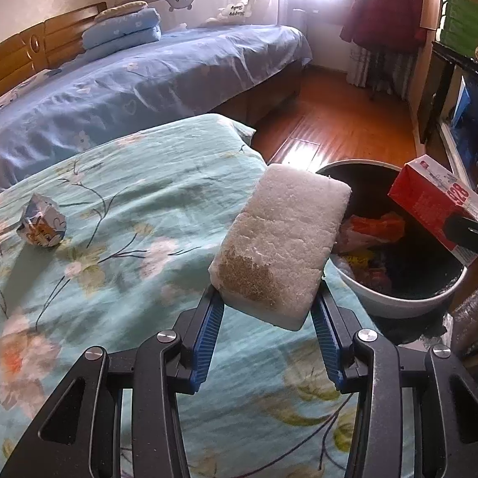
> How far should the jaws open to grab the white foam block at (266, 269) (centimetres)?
4.5 centimeters.
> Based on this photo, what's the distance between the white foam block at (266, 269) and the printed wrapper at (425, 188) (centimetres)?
12.5 centimeters.
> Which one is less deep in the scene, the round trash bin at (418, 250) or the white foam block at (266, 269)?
The white foam block.
